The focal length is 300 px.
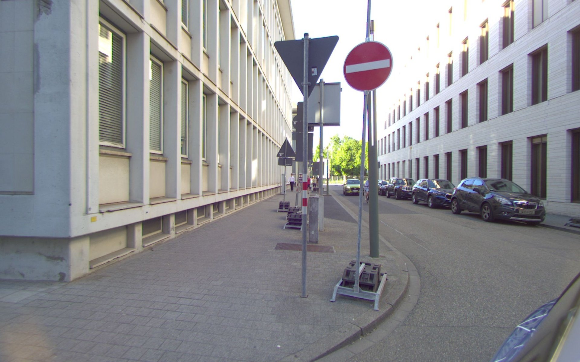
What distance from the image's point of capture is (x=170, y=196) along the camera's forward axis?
6.52m

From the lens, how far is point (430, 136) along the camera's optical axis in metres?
27.9

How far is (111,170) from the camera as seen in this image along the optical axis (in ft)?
15.9

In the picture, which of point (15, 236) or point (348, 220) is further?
point (348, 220)

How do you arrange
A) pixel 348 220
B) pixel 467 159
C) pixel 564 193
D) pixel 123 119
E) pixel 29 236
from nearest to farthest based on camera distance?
1. pixel 29 236
2. pixel 123 119
3. pixel 348 220
4. pixel 564 193
5. pixel 467 159

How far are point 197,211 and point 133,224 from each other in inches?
128

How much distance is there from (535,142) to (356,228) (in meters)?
12.4

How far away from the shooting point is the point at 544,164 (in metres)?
14.5

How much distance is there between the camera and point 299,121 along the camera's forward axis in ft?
31.7

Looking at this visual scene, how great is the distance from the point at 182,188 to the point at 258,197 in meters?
9.66

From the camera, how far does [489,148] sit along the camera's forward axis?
19092mm

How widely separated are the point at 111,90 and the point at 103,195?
170 cm

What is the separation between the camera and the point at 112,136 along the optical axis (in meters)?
5.04

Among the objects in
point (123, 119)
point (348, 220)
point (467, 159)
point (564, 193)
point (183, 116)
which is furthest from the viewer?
point (467, 159)

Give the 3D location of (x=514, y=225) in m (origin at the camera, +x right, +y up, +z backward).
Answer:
(7.43, -1.51, -9.76)

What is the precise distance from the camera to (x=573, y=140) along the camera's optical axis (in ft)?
41.6

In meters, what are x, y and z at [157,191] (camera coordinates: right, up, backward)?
(-2.70, -0.28, -6.27)

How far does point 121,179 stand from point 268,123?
1493 centimetres

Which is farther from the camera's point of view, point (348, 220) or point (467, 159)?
point (467, 159)

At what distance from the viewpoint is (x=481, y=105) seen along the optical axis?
65.1 ft

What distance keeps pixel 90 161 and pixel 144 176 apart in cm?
130

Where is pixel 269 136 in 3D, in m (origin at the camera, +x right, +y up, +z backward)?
(-1.08, 2.62, -20.02)

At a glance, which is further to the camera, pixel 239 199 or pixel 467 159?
pixel 467 159
